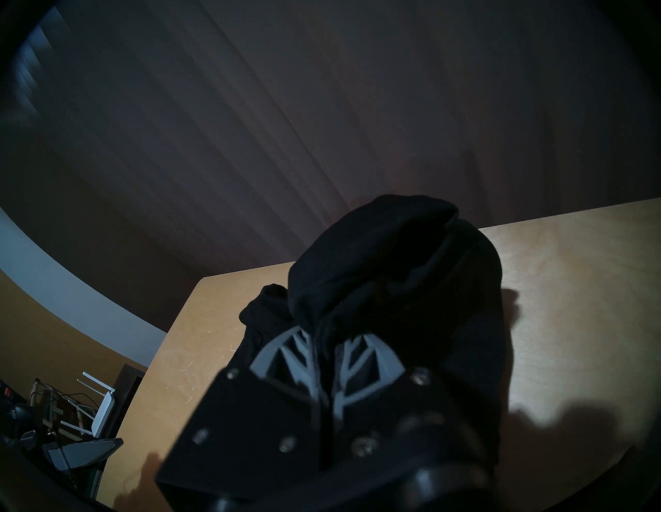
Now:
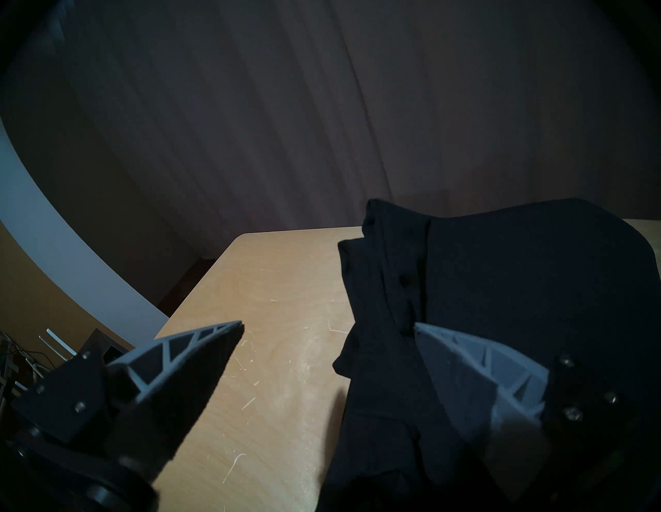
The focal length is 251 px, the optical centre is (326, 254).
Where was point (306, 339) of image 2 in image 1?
[219, 359]
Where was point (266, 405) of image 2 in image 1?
[196, 402]
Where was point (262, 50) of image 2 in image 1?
[202, 107]
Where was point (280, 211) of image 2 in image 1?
[261, 233]
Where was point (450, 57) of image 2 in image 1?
[355, 77]
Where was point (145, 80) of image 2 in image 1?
[119, 145]
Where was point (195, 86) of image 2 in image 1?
[160, 144]
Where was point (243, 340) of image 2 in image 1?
[191, 362]
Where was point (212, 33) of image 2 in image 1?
[159, 100]
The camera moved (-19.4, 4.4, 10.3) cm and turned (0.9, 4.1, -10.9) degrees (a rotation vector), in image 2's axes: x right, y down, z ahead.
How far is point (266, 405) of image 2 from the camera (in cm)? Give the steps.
In image 1: (196, 402)
Lens distortion: too large to triangulate
Estimated depth: about 20.7 cm
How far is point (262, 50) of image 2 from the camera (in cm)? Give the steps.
In image 1: (202, 107)
Lens distortion: too large to triangulate
Estimated depth: about 69.4 cm
